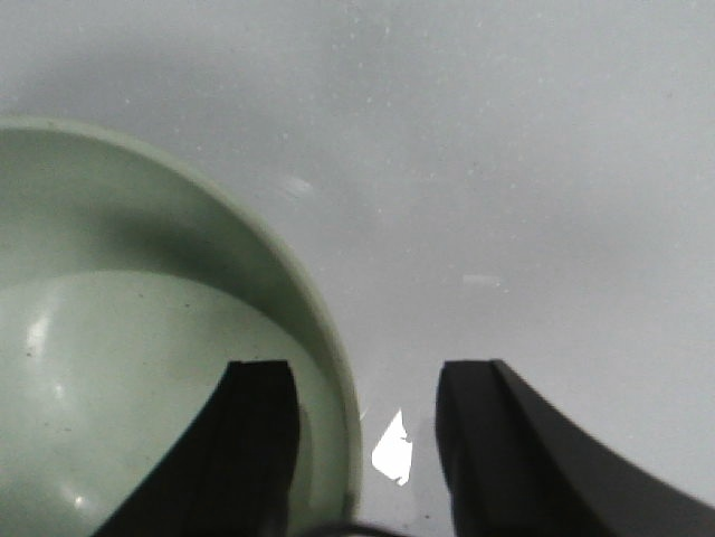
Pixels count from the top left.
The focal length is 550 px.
Query: Is the camera more than 7 cm away from point (660,234)?
Result: yes
Query: What's the camera depth reading for point (676,161) (centimeters)?
Result: 15.7 cm
Query: Estimate how far point (676,161) lies from point (487,290) in the physical scene. Measure in centimeters.
Result: 6.3 cm
Query: Does point (647,281) lie farther from the camera than point (597,446)?
Result: yes
Query: quick q: point (117,144) under 30 cm from the cam?
Result: yes
Query: Point (315,336) — depth (centimeters)?
Result: 15.9 cm
Query: 7.9 cm: is point (487,290) farther than that from the camera?
Result: yes
